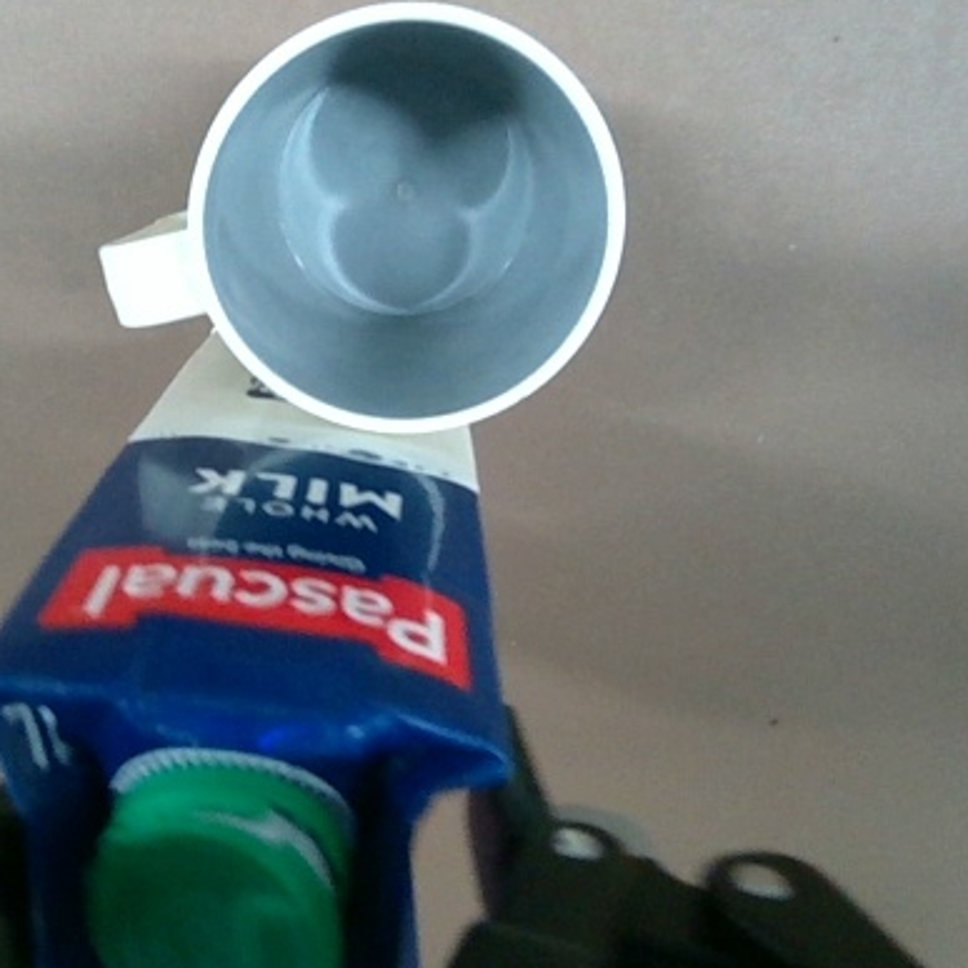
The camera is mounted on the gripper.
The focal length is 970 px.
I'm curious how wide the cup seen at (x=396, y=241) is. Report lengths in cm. 8 centimeters
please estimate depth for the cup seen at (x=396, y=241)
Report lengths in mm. 280 millimeters
